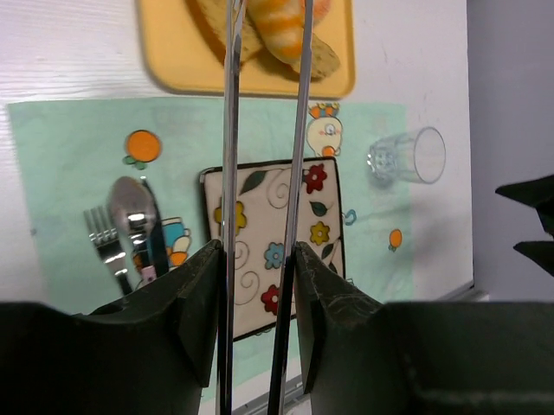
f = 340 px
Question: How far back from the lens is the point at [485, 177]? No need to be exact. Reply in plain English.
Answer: It's 718 mm away.

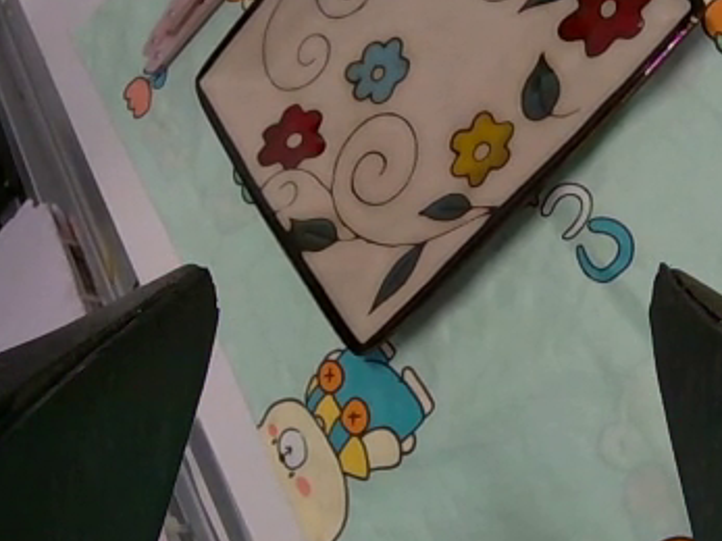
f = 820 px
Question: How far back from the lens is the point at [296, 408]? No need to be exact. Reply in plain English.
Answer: It's 402 mm away.

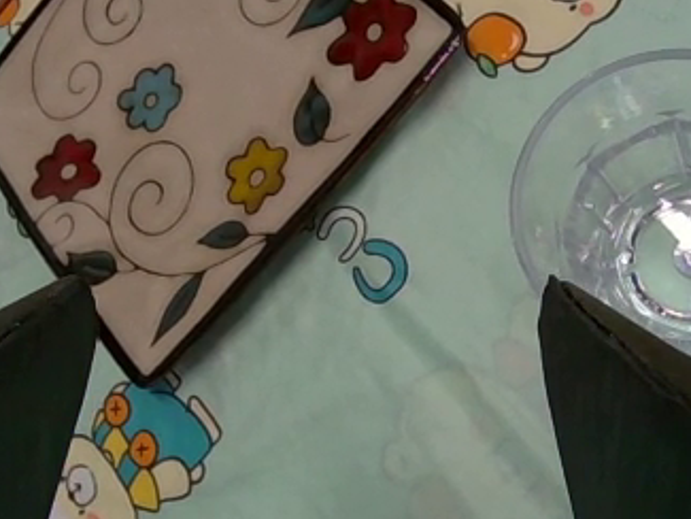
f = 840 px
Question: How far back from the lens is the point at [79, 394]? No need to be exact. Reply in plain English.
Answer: It's 144 mm away.

